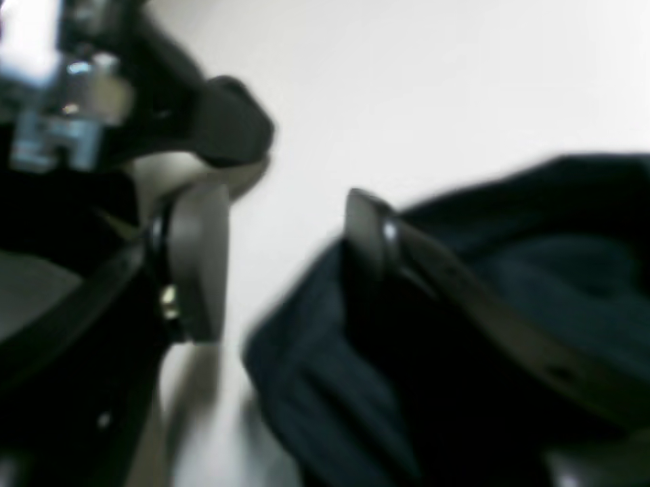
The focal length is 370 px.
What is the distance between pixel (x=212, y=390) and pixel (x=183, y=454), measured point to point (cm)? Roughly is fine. roughly 3 centimetres
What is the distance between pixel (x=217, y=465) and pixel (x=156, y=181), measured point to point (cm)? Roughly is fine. roughly 18 centimetres
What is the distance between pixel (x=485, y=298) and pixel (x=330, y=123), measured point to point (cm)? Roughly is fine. roughly 13 centimetres
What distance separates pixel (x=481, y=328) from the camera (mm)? roughly 63 millimetres
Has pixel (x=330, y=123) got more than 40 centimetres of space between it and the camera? nope
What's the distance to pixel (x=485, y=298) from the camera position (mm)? roughly 70 millimetres
